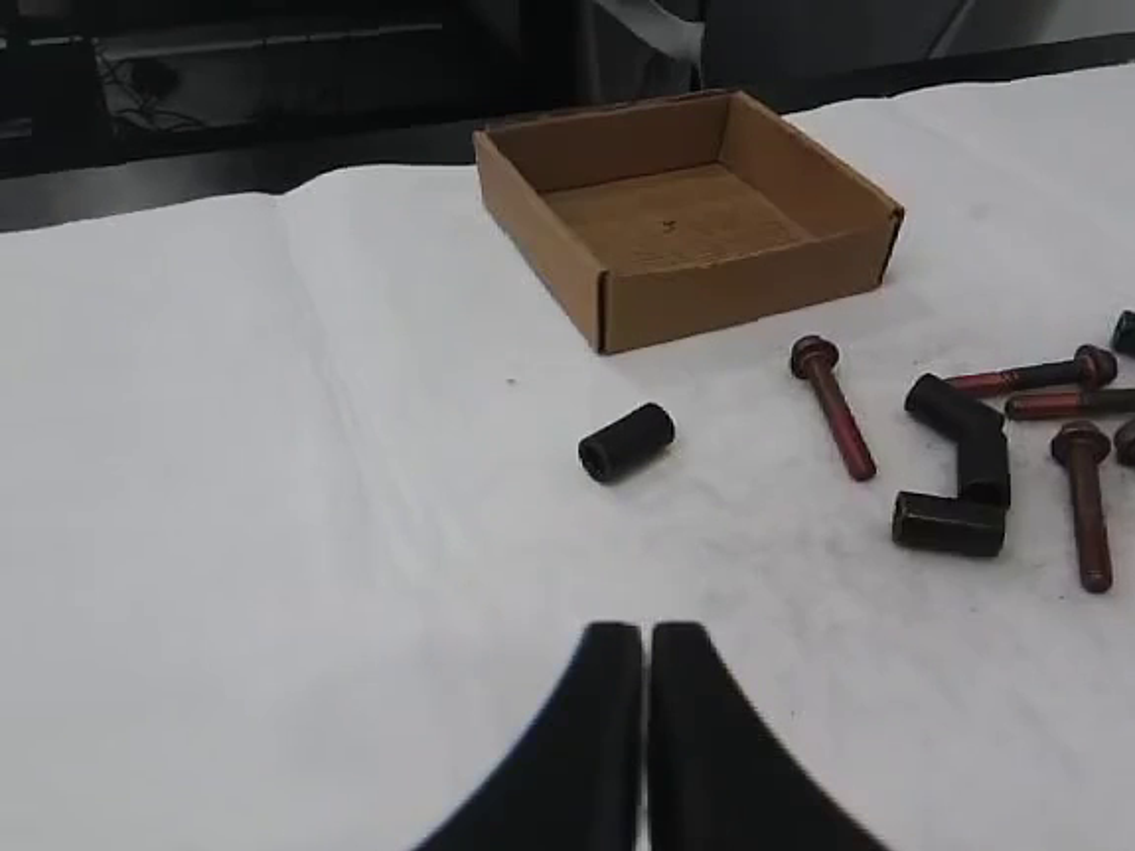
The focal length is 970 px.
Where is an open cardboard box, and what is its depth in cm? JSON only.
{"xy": [681, 208], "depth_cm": 52.0}
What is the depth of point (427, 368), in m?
0.403
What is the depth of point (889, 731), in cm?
27.9
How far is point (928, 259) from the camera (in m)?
0.490
